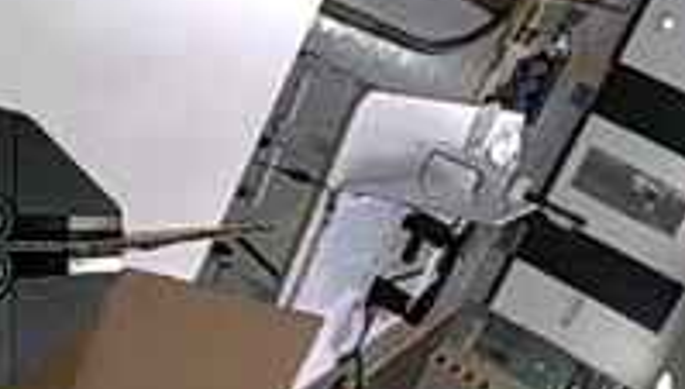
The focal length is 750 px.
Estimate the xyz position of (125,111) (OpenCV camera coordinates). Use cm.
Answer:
(-11.8, -4.5, 42.8)

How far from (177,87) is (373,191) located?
2.177 feet

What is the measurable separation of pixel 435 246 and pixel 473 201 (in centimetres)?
15.7

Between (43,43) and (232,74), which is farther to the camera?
(232,74)

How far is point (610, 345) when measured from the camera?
9.98 m

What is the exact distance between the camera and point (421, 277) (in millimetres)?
1412

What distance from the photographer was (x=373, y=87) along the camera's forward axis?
1056 mm

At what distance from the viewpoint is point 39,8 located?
1.145 feet

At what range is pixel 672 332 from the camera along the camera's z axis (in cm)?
962.9

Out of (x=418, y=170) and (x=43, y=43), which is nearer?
(x=43, y=43)

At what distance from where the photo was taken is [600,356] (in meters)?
10.04

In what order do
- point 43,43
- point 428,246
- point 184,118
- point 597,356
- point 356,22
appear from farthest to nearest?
1. point 597,356
2. point 428,246
3. point 356,22
4. point 184,118
5. point 43,43

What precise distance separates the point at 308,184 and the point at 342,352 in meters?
0.58

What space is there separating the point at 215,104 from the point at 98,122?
0.10 m

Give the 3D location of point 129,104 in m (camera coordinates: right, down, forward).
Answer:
(-0.115, -0.048, 0.427)

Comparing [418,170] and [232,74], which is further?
[418,170]

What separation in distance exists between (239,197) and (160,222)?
1.86 meters

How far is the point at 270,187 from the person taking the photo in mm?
2503

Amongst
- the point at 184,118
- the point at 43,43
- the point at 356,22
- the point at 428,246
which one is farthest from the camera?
the point at 428,246

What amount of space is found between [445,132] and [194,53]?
103.6cm

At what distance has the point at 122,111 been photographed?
42.5 cm

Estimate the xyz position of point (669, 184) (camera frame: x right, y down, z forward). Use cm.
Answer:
(438.6, -14.6, 960.9)

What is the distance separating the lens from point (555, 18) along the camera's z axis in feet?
15.82
